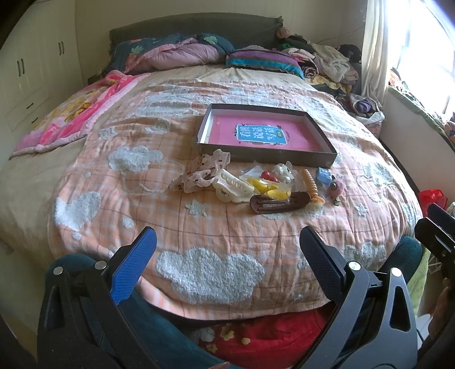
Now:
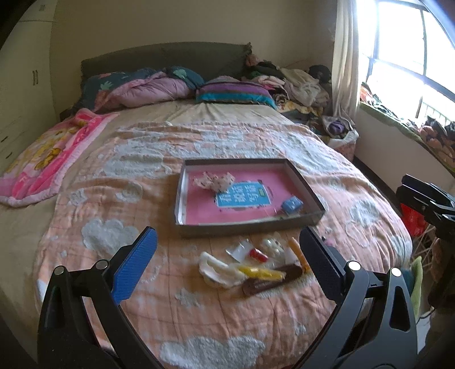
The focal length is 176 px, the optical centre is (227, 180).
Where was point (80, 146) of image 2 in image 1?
[111, 98]
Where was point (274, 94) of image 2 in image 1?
[303, 67]
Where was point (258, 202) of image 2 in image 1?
[275, 140]
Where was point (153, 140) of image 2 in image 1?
[183, 92]
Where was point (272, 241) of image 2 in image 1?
[283, 167]
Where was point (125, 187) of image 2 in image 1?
[154, 123]
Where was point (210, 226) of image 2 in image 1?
[227, 146]
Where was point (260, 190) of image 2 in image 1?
[278, 132]
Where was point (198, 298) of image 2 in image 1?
[207, 209]
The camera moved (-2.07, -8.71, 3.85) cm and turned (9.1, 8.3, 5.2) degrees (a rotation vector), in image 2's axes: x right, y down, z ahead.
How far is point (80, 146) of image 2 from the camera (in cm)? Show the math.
In image 1: (111, 98)
Lens distortion: too large to triangulate
Depth: about 56.7 cm
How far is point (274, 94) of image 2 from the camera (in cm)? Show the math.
In image 1: (303, 67)
Lens distortion: too large to triangulate
Depth: about 154.5 cm
